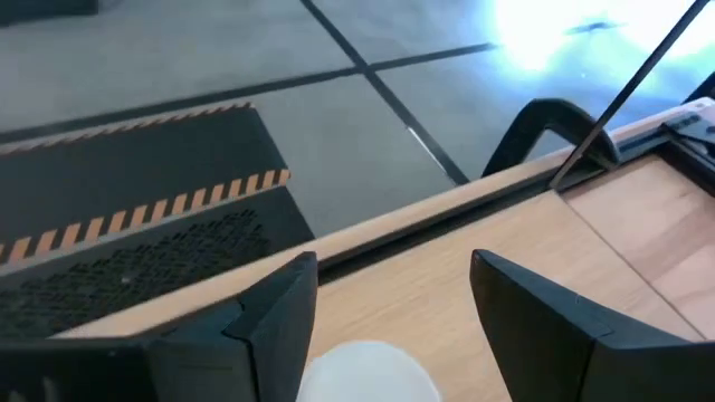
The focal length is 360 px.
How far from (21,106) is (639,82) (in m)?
2.08

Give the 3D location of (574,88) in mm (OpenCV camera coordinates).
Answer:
(1290, -700, 2164)

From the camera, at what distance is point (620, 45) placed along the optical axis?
104.09 inches

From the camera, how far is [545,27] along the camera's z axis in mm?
2655

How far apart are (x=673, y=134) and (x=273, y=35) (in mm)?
2136

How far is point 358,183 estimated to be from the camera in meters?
1.47

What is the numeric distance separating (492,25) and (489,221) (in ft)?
9.21

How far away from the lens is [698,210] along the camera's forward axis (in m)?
0.34

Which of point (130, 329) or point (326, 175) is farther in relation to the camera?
point (326, 175)

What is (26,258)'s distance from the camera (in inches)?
42.94

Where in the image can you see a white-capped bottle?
[363,374]

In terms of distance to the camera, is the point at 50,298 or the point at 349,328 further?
the point at 50,298

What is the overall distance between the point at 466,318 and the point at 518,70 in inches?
93.91

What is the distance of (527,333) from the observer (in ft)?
0.25

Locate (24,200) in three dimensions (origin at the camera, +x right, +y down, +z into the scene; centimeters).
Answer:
(-114.6, -1.4, 121.7)

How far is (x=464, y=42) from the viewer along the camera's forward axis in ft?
7.71

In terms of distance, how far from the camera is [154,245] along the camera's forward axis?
0.54 m

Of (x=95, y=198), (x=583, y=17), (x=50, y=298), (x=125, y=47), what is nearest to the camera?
(x=50, y=298)
